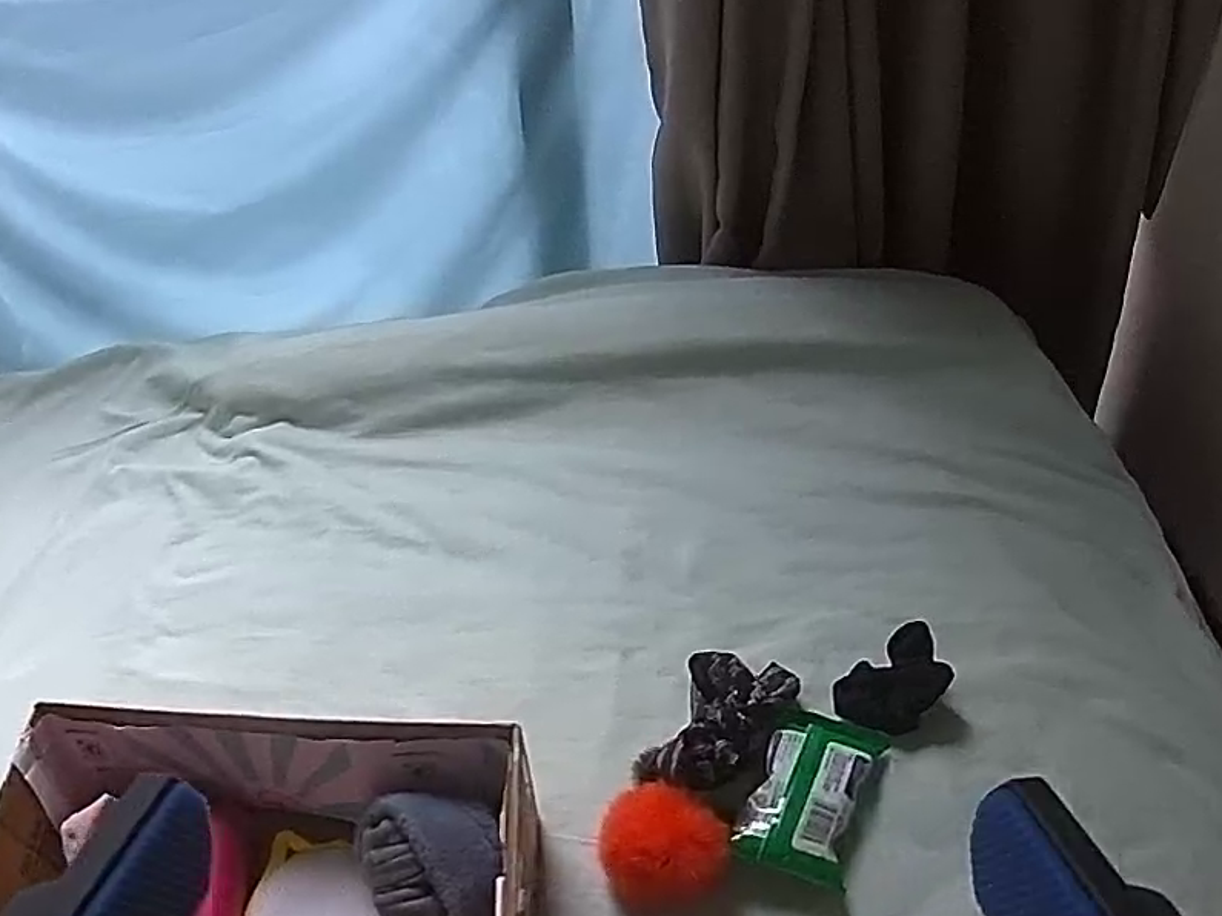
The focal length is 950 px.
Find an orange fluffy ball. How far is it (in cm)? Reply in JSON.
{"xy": [661, 844], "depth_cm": 48.4}
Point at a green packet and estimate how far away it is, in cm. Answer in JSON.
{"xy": [798, 809], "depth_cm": 50.4}
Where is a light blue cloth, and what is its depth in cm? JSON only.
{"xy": [286, 46], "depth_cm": 95.5}
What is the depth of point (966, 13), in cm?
78.4
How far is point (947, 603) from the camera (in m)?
0.634
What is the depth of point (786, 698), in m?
0.561
